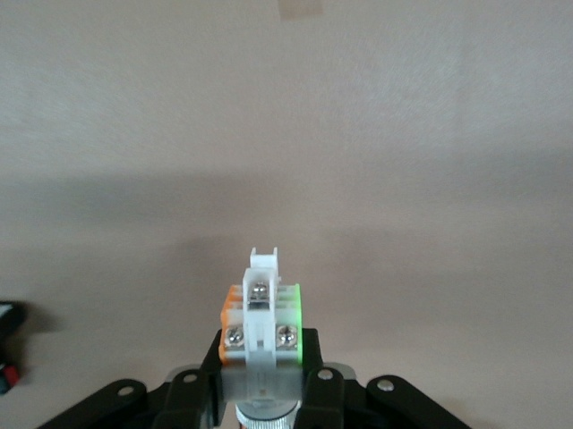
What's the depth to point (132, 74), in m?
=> It's roughly 0.195m from the lens.
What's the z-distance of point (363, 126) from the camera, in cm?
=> That's 20.5cm.
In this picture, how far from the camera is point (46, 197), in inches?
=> Close to 8.3in.
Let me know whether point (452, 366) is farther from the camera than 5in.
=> Yes.
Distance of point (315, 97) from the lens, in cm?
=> Somewhere near 20.0cm.
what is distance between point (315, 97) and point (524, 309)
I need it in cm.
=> About 19.9cm apart.
